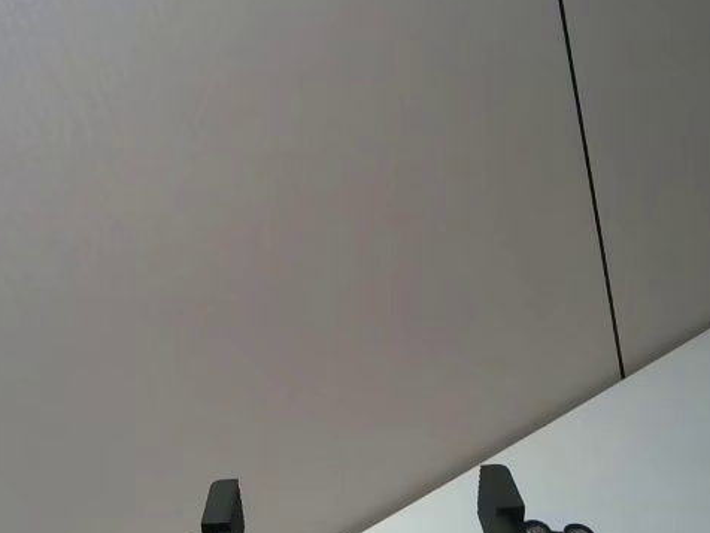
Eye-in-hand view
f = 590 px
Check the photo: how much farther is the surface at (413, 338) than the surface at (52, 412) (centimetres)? 11.8 centimeters.
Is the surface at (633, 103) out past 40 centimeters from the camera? Yes.
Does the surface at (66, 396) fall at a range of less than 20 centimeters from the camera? No.
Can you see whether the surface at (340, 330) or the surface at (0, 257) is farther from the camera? The surface at (340, 330).
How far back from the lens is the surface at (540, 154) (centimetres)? 51.5 centimeters.
